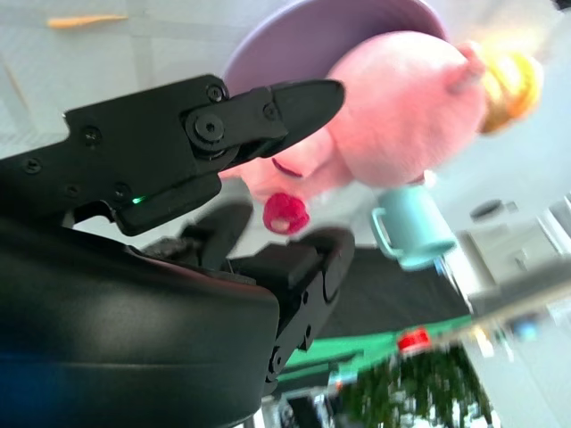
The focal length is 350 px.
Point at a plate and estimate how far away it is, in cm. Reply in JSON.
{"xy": [294, 30], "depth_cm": 23.9}
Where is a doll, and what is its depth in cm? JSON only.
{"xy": [401, 117], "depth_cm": 21.7}
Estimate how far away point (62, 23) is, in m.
0.21
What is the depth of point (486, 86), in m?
0.29
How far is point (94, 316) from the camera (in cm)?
5.5
